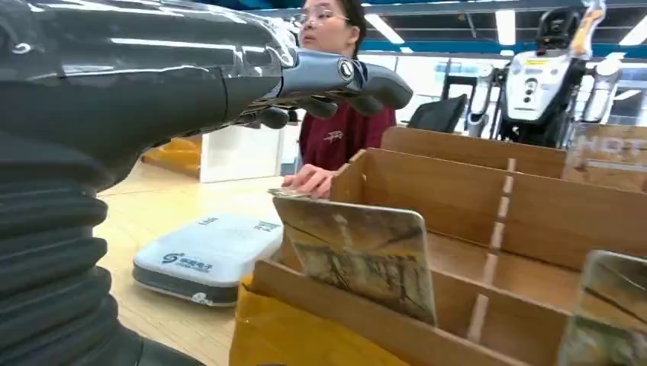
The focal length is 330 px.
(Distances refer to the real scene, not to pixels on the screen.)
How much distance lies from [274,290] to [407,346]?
6.1cm

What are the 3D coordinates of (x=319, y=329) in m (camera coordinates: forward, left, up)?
(0.131, 0.004, -0.058)

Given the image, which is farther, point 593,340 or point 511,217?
point 511,217

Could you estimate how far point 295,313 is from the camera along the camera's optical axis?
0.137 metres

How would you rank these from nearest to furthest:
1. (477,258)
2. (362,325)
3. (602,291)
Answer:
(602,291) → (362,325) → (477,258)

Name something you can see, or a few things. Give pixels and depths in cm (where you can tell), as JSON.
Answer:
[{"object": "marbled card", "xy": [358, 255], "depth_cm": 11.0}, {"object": "reader", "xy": [209, 255]}]

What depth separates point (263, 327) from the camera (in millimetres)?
143

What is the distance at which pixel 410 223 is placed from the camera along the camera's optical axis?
0.092m

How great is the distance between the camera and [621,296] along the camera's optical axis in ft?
0.278

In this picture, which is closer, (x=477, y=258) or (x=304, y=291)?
(x=304, y=291)

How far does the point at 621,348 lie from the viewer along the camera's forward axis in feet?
0.288

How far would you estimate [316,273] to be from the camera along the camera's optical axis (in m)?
0.128

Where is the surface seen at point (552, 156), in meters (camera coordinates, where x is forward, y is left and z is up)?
(0.197, -0.136, 0.017)

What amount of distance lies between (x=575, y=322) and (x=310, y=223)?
8.4cm

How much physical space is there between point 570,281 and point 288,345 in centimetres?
14.8

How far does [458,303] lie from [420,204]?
0.102m

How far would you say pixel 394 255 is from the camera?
10.2 centimetres

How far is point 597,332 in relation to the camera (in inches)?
3.55
